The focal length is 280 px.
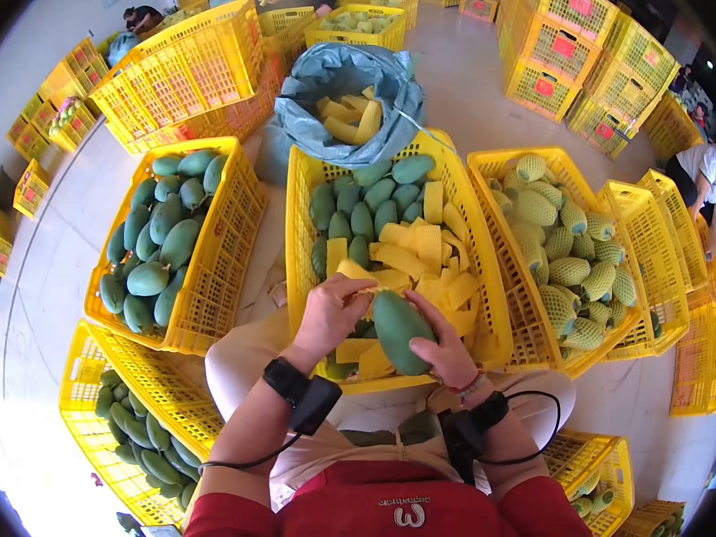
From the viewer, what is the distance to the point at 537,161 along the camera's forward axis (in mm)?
645

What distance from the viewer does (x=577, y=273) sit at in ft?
1.731

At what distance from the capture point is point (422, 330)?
32.2 centimetres

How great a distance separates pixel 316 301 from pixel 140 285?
449 millimetres

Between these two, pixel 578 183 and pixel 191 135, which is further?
pixel 191 135

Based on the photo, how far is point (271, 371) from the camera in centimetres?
28.6

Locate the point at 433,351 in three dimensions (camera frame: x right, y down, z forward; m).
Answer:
(0.088, 0.096, 0.300)

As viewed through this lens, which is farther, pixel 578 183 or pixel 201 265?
pixel 578 183

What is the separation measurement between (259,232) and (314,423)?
0.752 m

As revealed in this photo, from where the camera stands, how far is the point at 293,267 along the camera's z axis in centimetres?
52.0

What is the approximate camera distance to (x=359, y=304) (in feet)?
1.118

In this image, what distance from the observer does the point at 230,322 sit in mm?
775

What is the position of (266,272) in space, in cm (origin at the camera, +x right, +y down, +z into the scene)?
(-29.9, 1.3, 86.6)

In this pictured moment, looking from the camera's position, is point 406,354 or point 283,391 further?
point 406,354

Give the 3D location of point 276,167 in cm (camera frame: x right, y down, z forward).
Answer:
(-27.0, -33.6, 84.4)

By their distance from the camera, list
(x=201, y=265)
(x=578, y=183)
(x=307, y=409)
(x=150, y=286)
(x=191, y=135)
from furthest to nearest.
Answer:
(x=191, y=135), (x=578, y=183), (x=201, y=265), (x=150, y=286), (x=307, y=409)

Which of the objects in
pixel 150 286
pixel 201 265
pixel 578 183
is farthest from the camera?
pixel 578 183

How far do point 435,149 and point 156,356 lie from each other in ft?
3.622

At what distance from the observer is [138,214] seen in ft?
1.987

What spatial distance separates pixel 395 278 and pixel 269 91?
3.625ft

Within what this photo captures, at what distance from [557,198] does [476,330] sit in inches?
17.73

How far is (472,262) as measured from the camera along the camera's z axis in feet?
1.998

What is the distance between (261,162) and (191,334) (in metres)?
0.646
